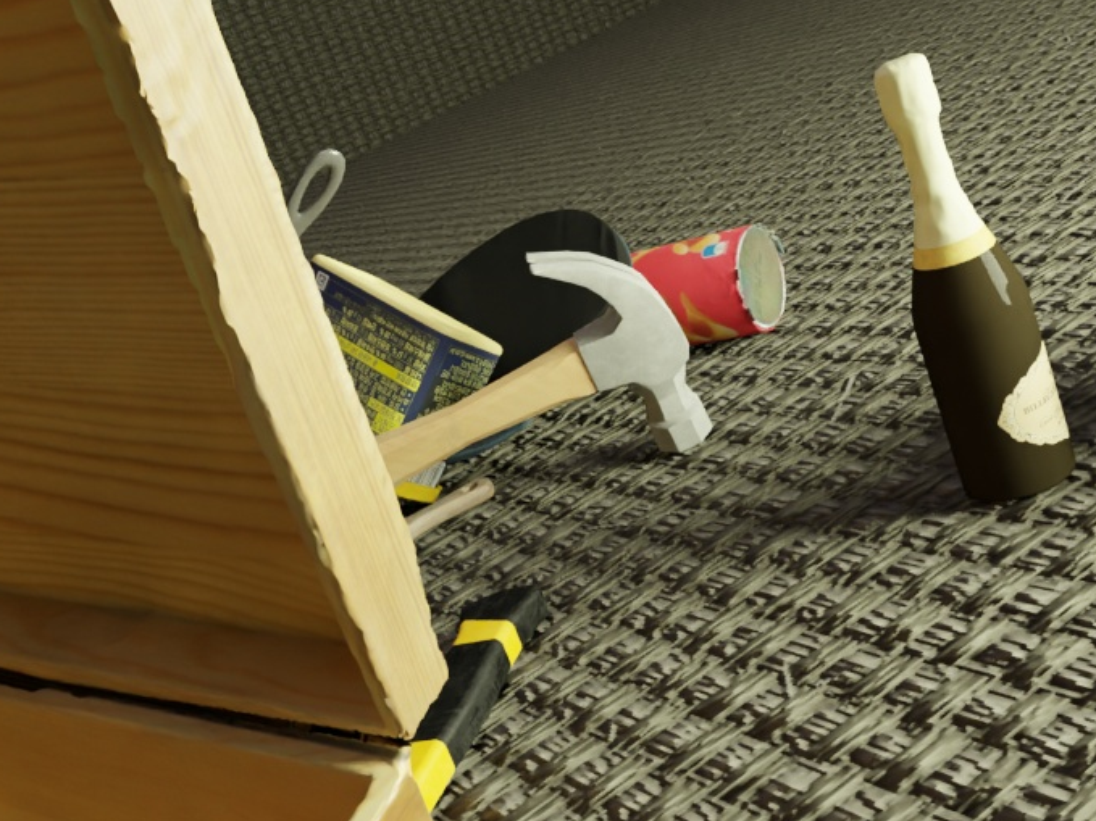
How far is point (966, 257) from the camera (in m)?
0.576
